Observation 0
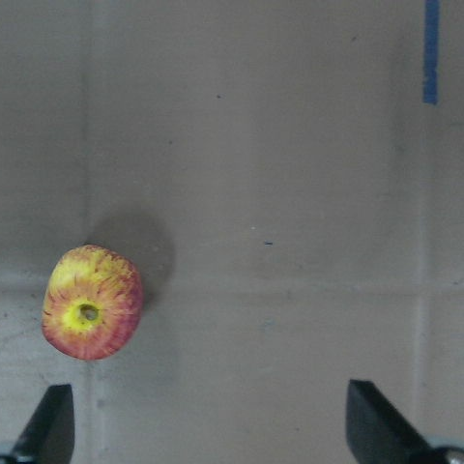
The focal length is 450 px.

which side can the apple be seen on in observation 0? left
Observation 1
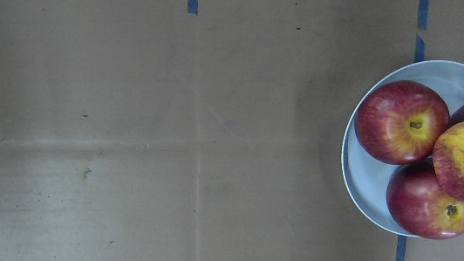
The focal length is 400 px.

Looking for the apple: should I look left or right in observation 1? right
